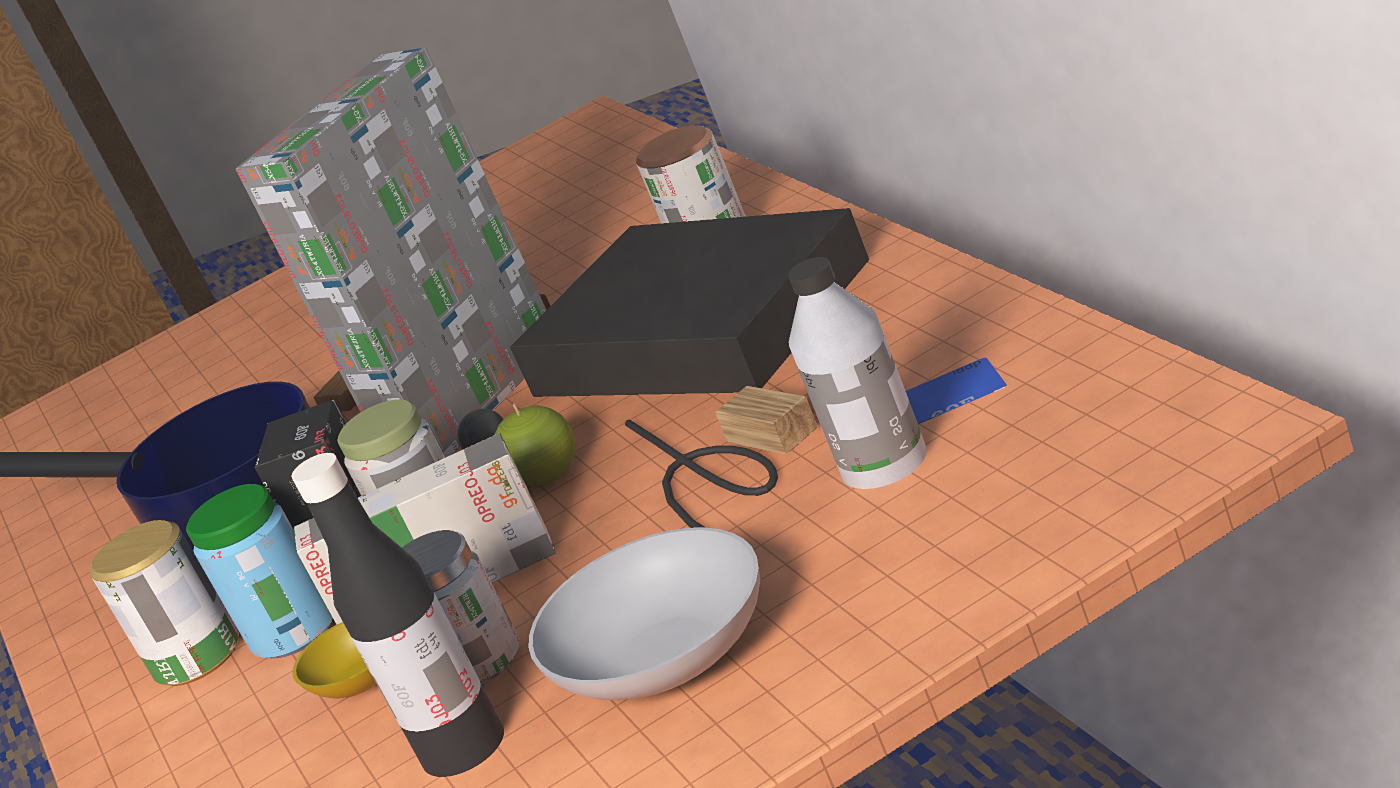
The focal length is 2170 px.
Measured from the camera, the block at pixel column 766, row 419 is 1.62 m away.
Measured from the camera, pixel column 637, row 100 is 5.02 m away.
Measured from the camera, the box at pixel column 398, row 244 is 1.79 m away.
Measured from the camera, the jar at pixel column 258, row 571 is 1.60 m away.
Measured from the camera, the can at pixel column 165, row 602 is 1.63 m away.
